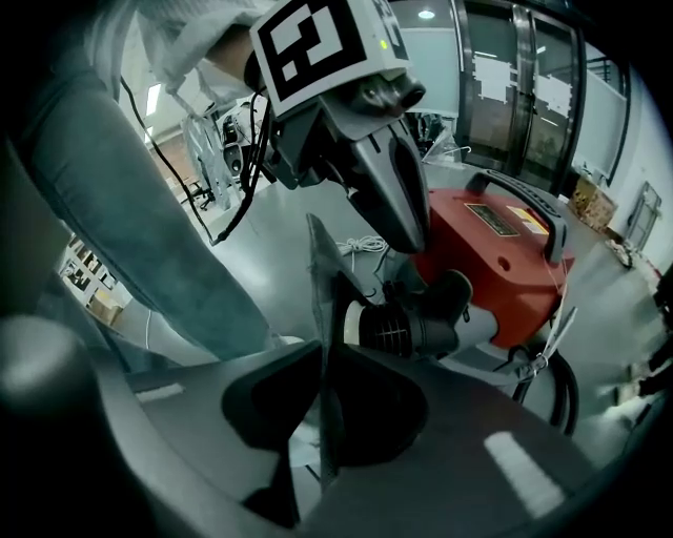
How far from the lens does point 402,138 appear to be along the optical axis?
0.380ft

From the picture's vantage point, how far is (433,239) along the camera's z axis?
0.140 meters

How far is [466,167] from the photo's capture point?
1564 millimetres

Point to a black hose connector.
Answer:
(415,322)

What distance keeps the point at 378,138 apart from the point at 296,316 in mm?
597

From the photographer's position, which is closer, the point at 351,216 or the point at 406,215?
the point at 406,215

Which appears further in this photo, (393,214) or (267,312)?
(267,312)

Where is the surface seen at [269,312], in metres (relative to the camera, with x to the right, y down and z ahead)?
(-0.264, 0.203, 0.617)

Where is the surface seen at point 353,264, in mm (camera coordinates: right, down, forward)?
(90, 2, 699)

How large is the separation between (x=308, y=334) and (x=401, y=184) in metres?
0.537

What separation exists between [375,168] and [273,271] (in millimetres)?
764

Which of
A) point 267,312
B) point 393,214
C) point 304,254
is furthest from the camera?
point 304,254

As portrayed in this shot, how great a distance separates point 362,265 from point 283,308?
1.252ft

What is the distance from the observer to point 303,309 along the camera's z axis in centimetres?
60.4

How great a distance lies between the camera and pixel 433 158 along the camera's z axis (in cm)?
161.8

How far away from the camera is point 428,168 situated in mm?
1544

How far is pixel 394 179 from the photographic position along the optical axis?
112mm

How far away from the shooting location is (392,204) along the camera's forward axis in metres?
0.114
